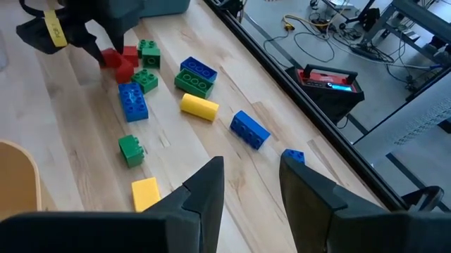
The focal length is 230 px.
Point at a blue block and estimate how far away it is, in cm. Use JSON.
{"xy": [244, 126], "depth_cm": 37.2}
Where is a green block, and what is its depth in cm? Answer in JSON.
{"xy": [190, 83], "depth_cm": 41.5}
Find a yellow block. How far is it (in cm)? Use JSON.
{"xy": [198, 106], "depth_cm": 37.8}
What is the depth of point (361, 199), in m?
0.065
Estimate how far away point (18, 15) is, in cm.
43.0
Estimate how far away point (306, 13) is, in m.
3.028
